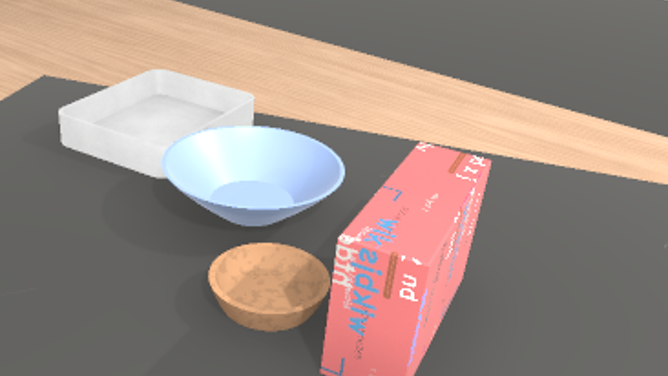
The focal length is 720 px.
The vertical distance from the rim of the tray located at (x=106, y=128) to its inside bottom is 1.9 centimetres.
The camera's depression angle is 28 degrees.
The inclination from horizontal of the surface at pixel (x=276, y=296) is 0 degrees.
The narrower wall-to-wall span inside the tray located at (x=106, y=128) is 8.3 centimetres.
